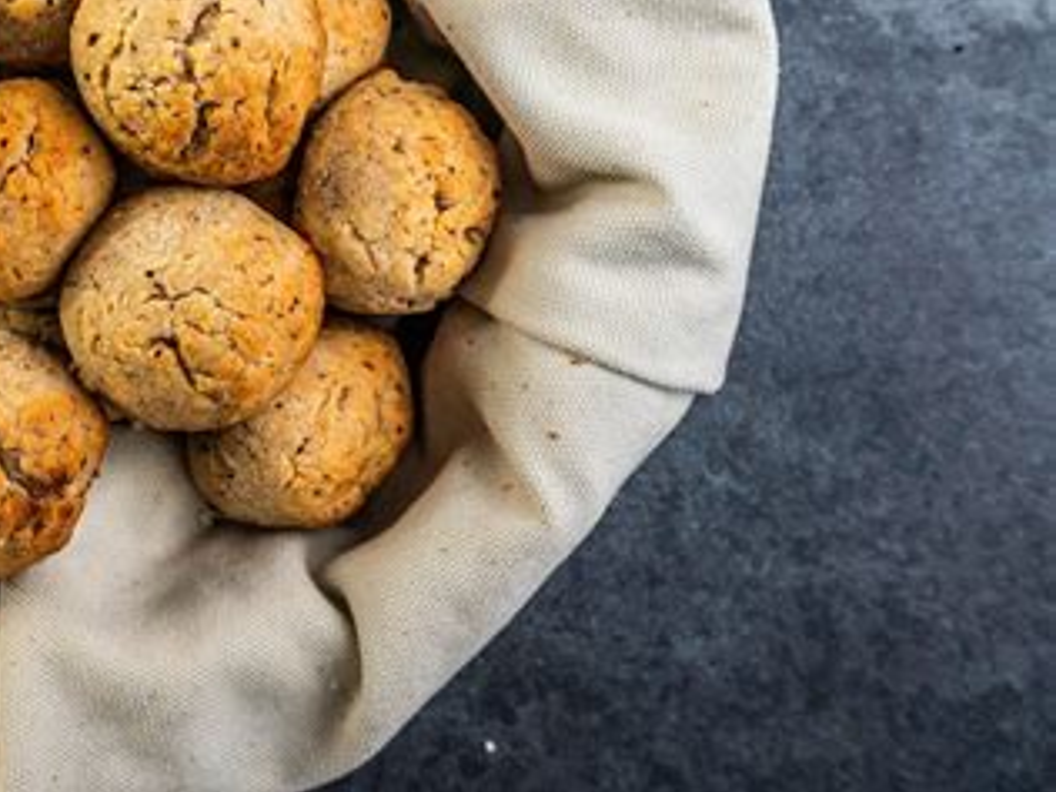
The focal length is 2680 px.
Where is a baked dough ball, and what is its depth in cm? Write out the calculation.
Position in the image: (188, 309)
Opposite edges: (65, 332), (322, 285)
Span in pixels = √((322 − 65)² + (332 − 285)²) = 261 px
True span ≈ 4.6 cm
Distance = focal length × true span ÷ span in pixels = 2680 × 4.6 ÷ 261 = 47.2 cm
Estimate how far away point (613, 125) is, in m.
0.491
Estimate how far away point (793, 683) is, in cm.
56.5
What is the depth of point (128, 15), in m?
0.461
